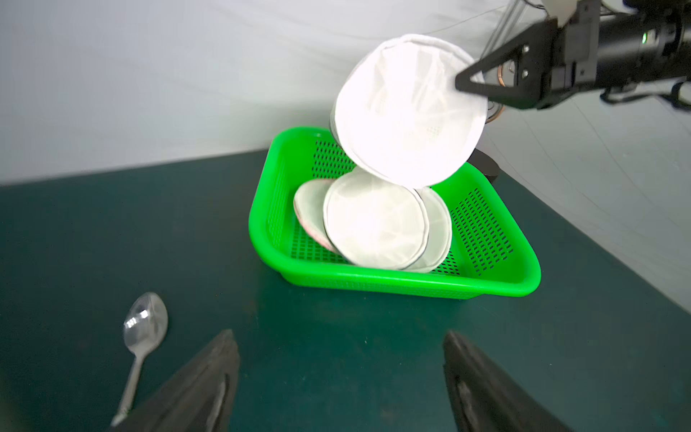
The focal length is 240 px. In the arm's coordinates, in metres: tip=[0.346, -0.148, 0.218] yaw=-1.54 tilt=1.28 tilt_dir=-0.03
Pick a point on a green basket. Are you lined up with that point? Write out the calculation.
Green basket: pixel (490, 263)
Spot straight below the gripper: (298, 424)
Error right in the image ~ 0.267 m
Error up in the image ~ 0.177 m
Image right, in the arm's axes = (cos(yaw), sin(yaw)) = (cos(-1.54), sin(-1.54)) = (0.031, -1.000)
Image up, in the arm's axes = (-sin(yaw), cos(yaw)) = (1.000, 0.031)
Move = error right * image right + error up * image up = 0.267 * (0.031, -1.000) + 0.177 * (1.000, 0.031) = (0.185, -0.262) m
Target = tip + move = (0.346, -0.148) + (0.185, -0.262) = (0.531, -0.410) m
Length of the move = sqrt(0.185**2 + (-0.262)**2) = 0.321 m
Lined up (within 0.02 m)? 0.321 >= 0.02, so no
